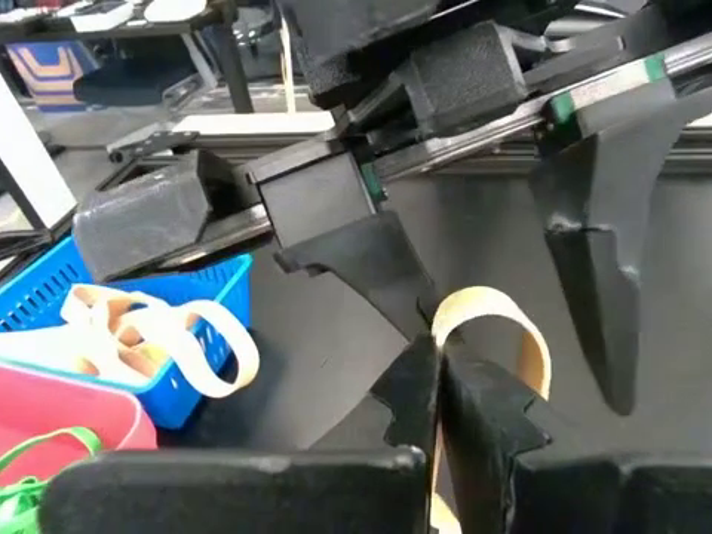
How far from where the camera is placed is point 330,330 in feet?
1.127

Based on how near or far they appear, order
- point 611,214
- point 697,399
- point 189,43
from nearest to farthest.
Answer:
1. point 611,214
2. point 697,399
3. point 189,43

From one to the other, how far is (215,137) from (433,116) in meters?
0.535

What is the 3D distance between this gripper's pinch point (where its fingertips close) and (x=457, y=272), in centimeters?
27.1

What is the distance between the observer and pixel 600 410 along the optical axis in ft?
0.870

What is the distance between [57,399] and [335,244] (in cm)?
22.0

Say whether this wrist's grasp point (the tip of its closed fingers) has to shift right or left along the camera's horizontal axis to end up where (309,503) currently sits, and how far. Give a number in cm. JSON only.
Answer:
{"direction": "left", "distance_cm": 2.3}

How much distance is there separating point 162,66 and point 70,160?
78.0cm

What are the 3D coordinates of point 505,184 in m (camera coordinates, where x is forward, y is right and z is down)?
(0.457, 0.145, -0.080)

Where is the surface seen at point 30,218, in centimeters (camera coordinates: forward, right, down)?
(181.8, -116.5, -17.3)

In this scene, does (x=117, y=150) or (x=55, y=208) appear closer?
(x=55, y=208)

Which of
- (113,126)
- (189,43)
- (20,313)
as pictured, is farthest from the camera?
(113,126)

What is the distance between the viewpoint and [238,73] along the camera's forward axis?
80.35 inches

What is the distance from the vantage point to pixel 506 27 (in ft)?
0.340

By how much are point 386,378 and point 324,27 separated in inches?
2.86

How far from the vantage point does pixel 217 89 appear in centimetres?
251.7

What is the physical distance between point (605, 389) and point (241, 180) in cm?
11.1

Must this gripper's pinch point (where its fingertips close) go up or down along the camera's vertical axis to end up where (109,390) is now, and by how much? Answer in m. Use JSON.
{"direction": "down", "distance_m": 0.038}

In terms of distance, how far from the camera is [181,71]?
235.1 centimetres

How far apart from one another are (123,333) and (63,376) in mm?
50

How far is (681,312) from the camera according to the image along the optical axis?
30.9 cm

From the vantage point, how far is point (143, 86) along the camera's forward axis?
7.437 feet

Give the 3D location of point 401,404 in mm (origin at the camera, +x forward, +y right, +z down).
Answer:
(69, 7, 20)

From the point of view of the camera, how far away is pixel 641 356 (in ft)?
0.942

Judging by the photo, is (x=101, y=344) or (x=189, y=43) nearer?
(x=101, y=344)

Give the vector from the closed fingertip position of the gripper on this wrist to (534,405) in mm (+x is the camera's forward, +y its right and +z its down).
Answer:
(-40, 7, 0)

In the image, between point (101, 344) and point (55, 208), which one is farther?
point (55, 208)
